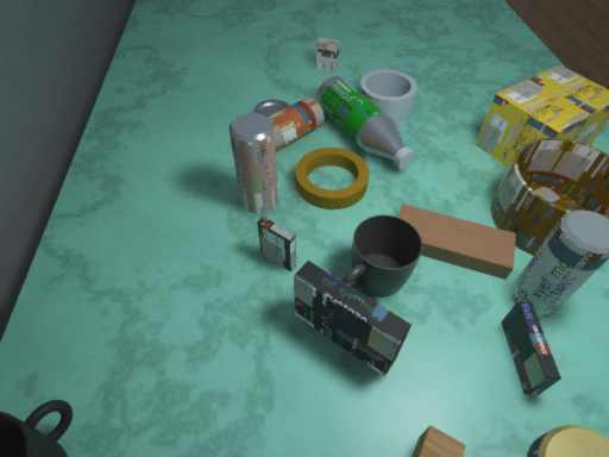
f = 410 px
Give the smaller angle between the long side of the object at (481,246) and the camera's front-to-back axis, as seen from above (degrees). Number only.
70
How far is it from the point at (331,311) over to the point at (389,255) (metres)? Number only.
0.15
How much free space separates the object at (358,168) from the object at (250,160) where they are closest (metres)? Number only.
0.03
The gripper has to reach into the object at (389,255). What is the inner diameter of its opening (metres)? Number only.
0.07
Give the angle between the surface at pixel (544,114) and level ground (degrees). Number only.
2
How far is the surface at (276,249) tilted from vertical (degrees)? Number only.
0
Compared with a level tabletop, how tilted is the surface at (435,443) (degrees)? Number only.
0
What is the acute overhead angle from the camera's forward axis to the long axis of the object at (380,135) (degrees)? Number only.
32
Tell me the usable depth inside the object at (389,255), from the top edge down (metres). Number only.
0.07
